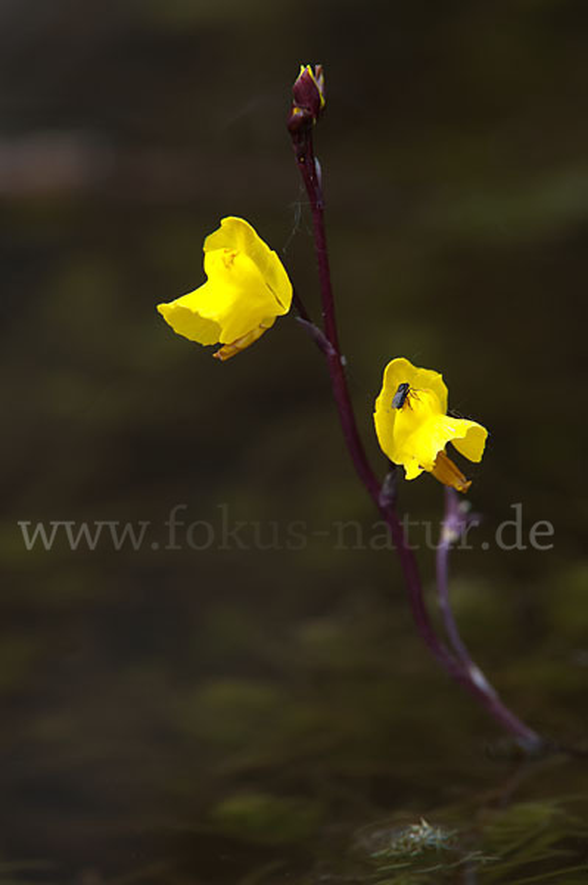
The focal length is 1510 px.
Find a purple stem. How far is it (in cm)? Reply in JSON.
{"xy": [369, 472], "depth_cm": 23.2}
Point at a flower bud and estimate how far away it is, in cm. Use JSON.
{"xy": [307, 98], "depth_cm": 20.6}
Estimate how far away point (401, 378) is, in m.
0.214
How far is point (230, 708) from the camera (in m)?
0.275
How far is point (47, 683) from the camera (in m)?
0.286
